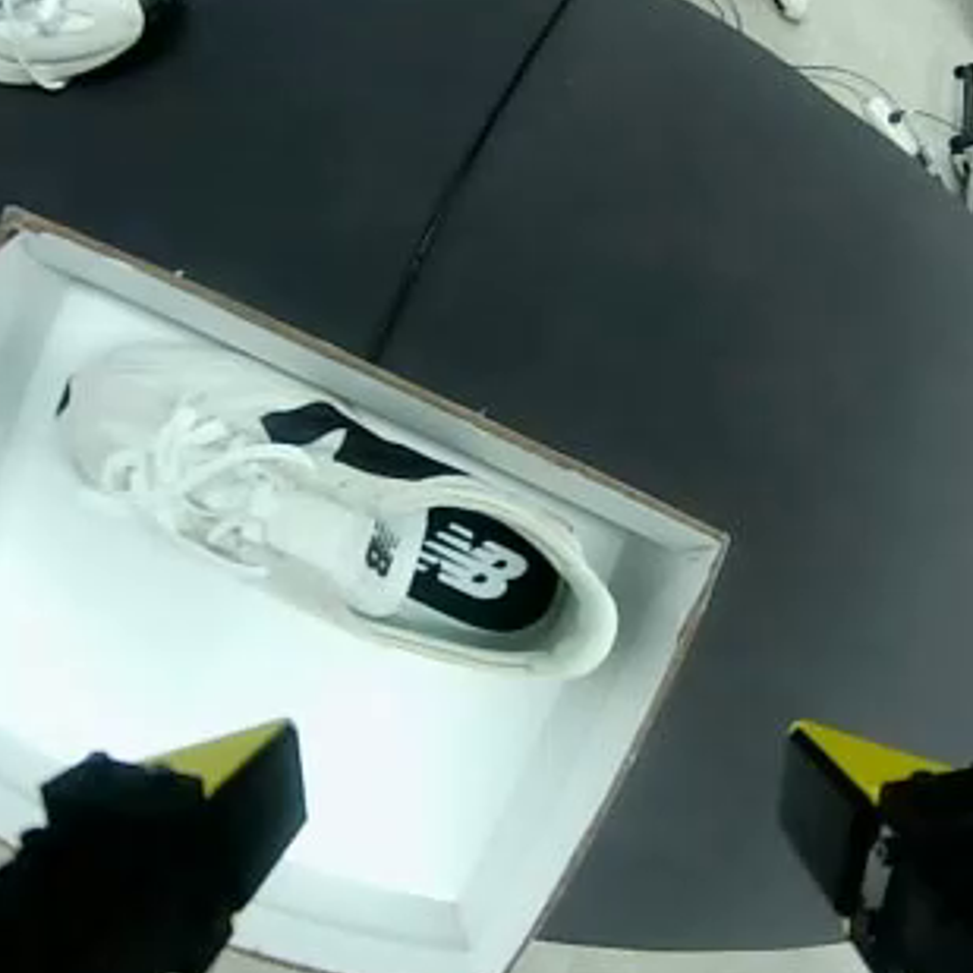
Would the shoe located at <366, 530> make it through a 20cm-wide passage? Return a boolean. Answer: true
